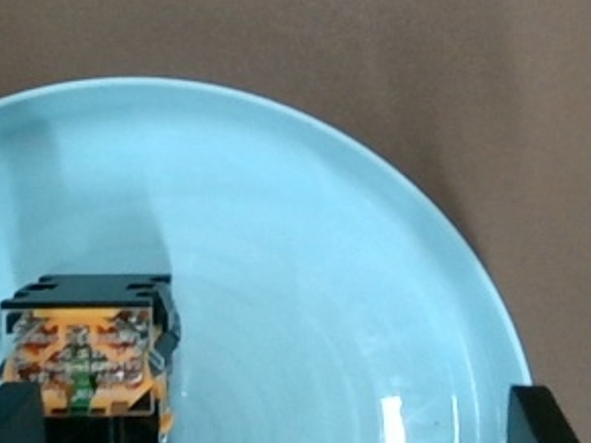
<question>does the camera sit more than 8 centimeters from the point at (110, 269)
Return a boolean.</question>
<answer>True</answer>
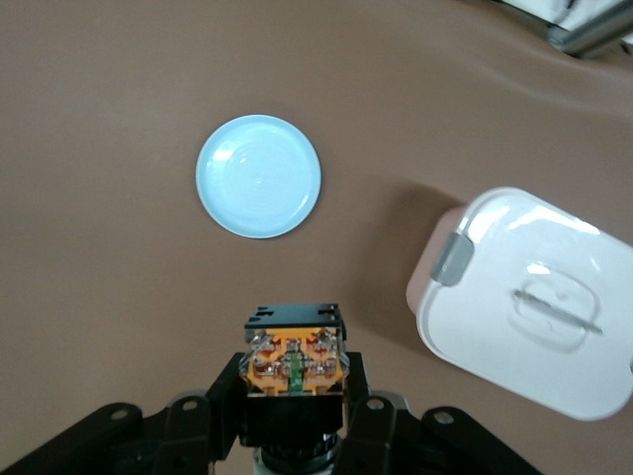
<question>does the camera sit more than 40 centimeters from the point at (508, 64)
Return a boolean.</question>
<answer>True</answer>
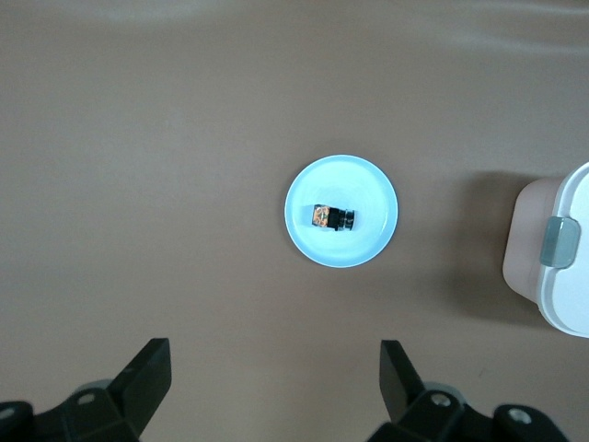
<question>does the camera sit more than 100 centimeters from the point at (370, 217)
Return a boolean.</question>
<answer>False</answer>
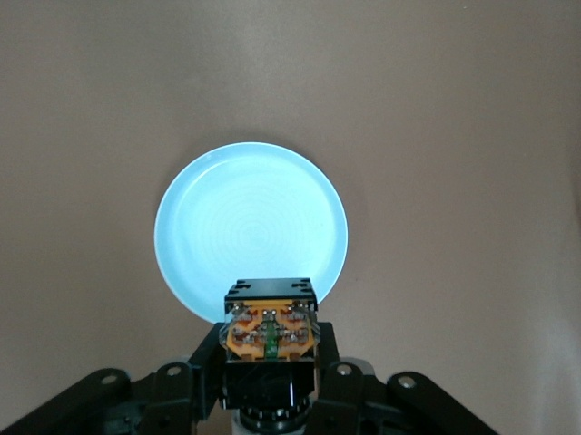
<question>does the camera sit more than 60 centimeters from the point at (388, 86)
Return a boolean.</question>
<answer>False</answer>
